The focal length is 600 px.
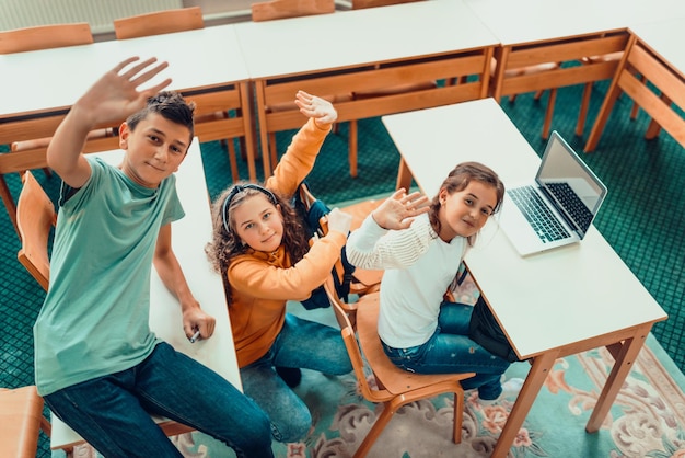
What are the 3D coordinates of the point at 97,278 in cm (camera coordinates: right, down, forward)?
(-60, 12, 148)

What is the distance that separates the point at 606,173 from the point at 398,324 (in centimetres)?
189

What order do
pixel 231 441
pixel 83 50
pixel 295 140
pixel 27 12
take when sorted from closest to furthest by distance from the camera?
pixel 231 441 < pixel 295 140 < pixel 83 50 < pixel 27 12

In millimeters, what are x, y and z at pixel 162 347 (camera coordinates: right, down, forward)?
(-460, 304, 1528)

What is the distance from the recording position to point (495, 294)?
5.65ft

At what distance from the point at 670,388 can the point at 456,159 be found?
3.82 ft

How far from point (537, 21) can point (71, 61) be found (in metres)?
2.13

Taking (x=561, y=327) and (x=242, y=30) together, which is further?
(x=242, y=30)

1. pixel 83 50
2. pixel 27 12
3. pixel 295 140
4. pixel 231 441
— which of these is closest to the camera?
pixel 231 441

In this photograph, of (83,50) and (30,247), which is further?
(83,50)

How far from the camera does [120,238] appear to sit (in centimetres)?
150

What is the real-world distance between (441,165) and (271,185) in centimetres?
60

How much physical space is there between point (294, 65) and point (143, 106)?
4.30 ft

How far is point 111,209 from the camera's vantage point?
1.47 metres

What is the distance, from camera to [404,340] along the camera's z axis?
5.74ft

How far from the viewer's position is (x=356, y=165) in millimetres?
3053

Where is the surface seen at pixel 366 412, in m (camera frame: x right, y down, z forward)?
(0.08, 0.66, 2.14)

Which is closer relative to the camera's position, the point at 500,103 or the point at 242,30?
the point at 242,30

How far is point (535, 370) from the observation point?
1.70 m

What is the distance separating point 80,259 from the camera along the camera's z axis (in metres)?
1.45

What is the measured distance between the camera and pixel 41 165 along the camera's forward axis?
8.45ft

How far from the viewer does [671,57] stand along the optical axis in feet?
8.66

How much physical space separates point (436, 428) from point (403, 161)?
1031 millimetres
